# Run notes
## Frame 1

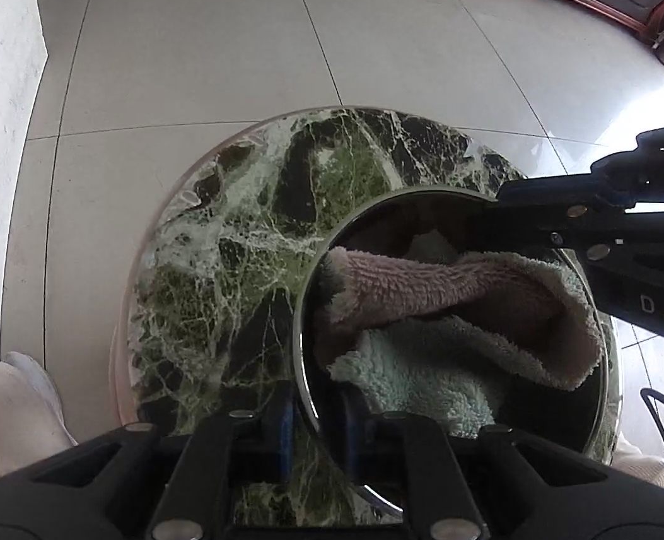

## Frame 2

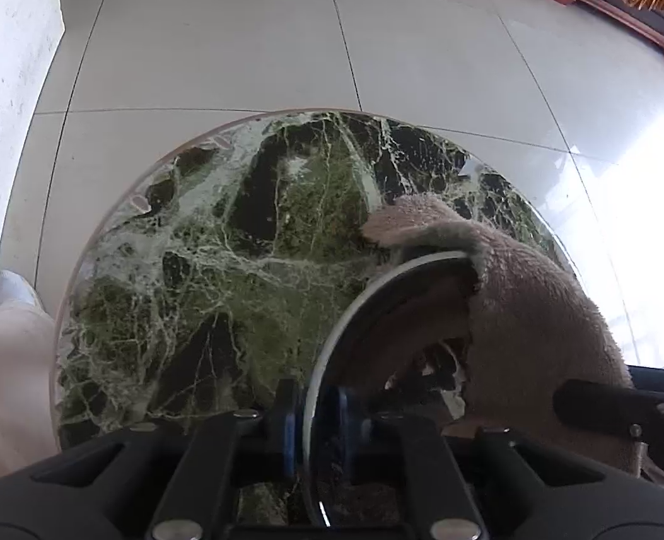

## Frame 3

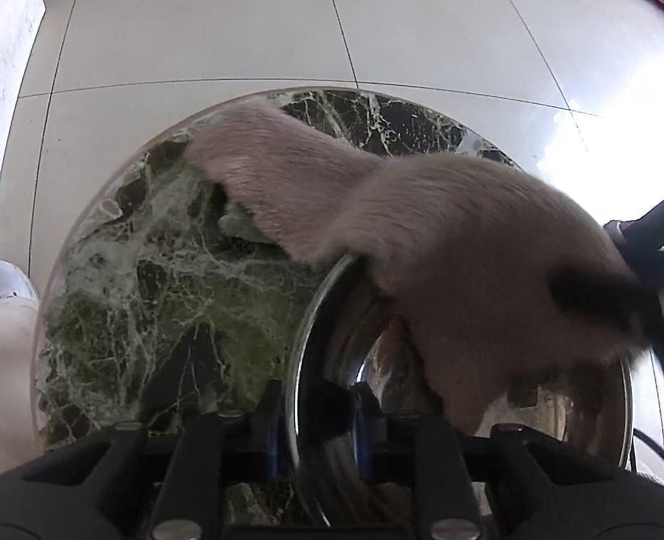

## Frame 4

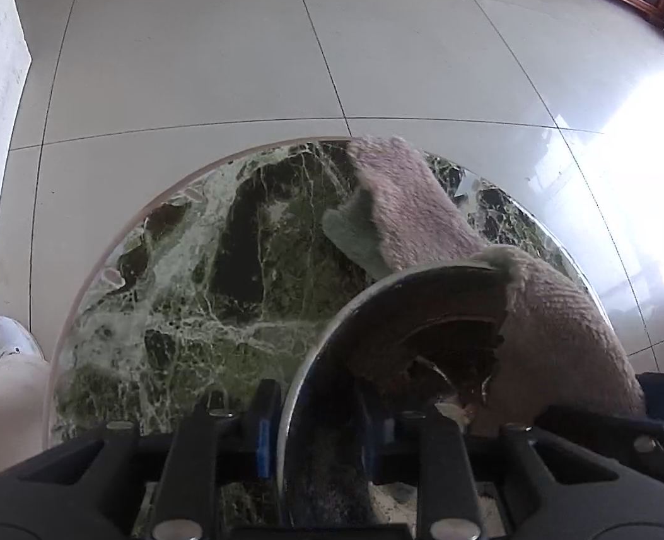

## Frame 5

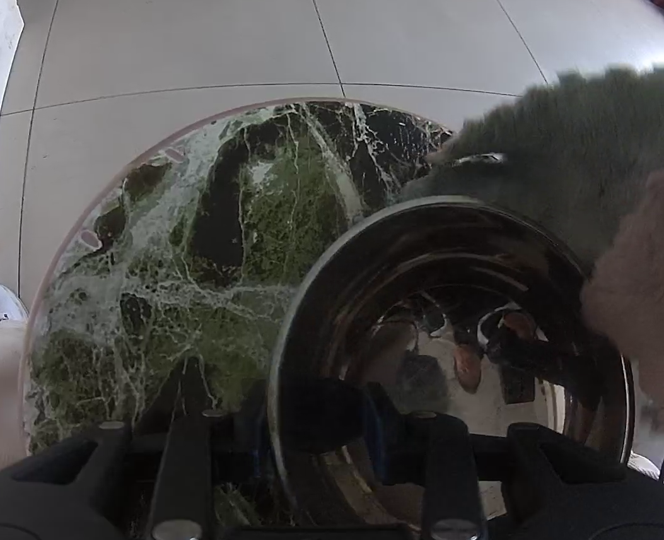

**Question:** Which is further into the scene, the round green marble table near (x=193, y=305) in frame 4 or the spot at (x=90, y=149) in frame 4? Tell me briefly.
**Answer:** Farther: the spot at (x=90, y=149) in frame 4

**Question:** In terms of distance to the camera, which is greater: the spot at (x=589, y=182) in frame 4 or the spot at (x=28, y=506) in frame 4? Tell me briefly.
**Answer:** The spot at (x=589, y=182) in frame 4 is further.

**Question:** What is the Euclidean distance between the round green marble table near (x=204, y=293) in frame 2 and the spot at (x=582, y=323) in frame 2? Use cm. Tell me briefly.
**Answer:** They're about 15.7cm apart.

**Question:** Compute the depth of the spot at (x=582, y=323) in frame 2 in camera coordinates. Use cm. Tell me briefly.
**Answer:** Roughly 15.4cm from the viewpoint.

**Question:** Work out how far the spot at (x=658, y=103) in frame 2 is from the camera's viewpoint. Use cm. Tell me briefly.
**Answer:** The depth is 157.9cm.

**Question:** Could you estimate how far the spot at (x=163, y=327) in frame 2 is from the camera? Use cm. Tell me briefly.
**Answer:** About 19.2cm from the camera.

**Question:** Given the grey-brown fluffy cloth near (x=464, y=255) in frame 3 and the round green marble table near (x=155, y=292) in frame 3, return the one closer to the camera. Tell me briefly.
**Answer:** The grey-brown fluffy cloth is closest.

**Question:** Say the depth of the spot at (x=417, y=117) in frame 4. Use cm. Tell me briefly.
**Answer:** I'd say 120.5cm.

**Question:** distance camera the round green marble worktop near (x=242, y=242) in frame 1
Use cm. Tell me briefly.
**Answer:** Around 23.3cm.

